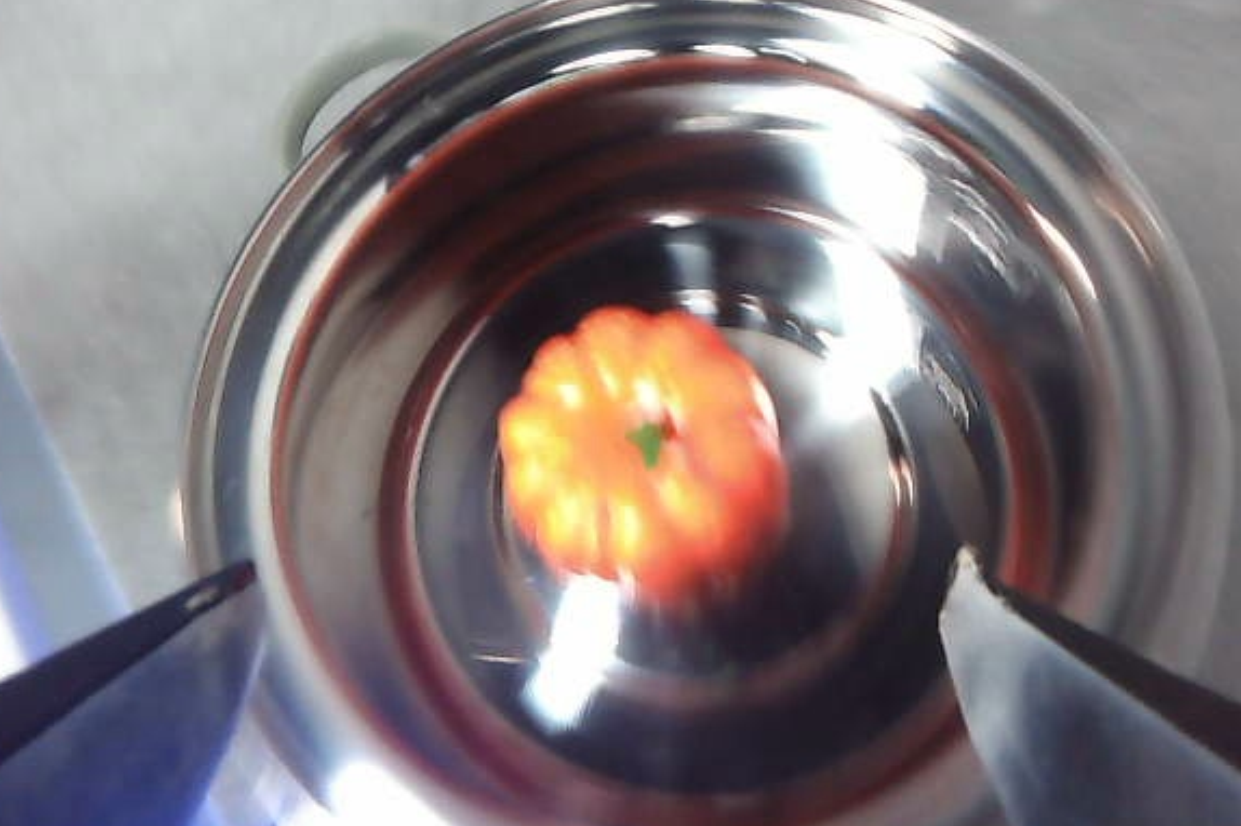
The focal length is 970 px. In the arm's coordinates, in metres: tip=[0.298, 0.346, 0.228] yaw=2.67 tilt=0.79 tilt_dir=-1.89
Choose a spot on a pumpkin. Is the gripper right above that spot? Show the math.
Pumpkin: at (645, 453)
Going straight down, the gripper lands at: (679, 711)
Offset right in the picture ~ -0.006 m
Offset up in the picture ~ 0.063 m
Picture right, in the arm's axes = (cos(yaw), sin(yaw)) = (cos(2.67), sin(2.67)) = (-0.891, 0.454)
Picture up, in the arm's axes = (-sin(yaw), cos(yaw)) = (-0.454, -0.891)
Move = offset right * picture right + offset up * picture up = -0.006 * (-0.891, 0.454) + 0.063 * (-0.454, -0.891) = (-0.023, -0.059) m
Target = tip + move = (0.298, 0.346) + (-0.023, -0.059) = (0.275, 0.287) m
Length of the move = sqrt((-0.023)**2 + (-0.059)**2) = 0.063 m
Lined up (within 0.02 m)? 0.063 >= 0.02, so no
